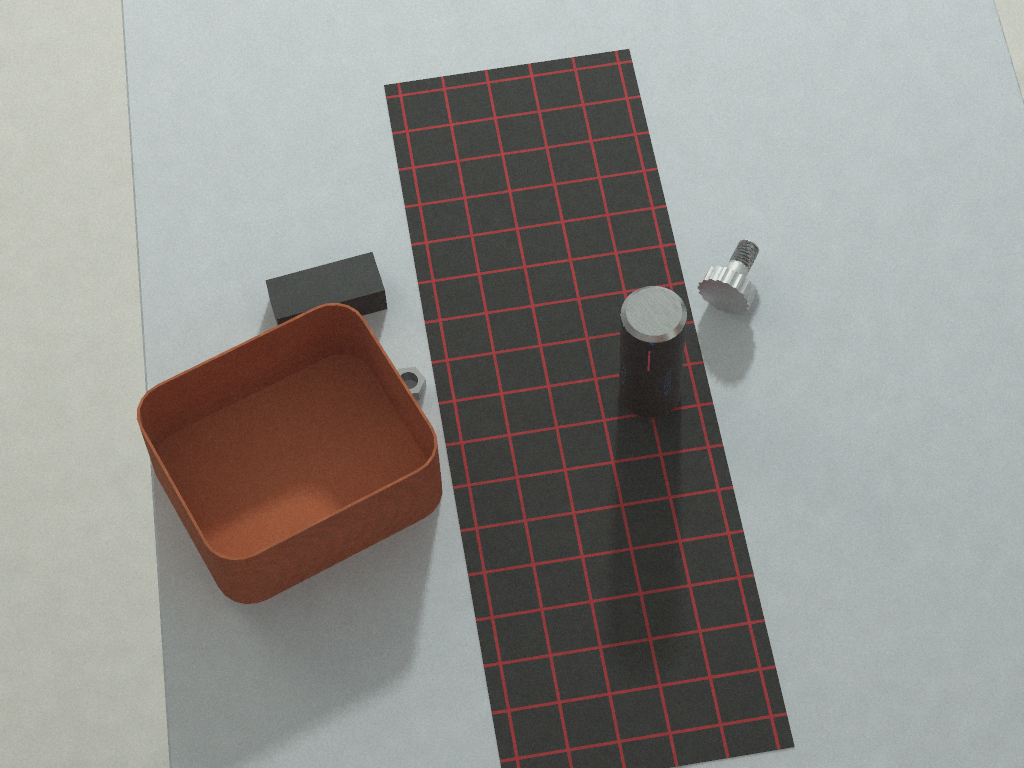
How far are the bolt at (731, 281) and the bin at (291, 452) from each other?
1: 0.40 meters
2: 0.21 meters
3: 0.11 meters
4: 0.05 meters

1

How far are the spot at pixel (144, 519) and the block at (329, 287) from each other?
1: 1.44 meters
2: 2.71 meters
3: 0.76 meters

3

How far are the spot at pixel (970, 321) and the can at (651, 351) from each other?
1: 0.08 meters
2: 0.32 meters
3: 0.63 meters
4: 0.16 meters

2

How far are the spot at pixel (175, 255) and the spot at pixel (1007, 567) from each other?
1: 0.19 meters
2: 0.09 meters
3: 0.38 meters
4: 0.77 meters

4

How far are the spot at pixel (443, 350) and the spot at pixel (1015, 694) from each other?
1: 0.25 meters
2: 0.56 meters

2

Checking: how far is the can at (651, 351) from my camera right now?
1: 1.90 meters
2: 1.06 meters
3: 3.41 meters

1

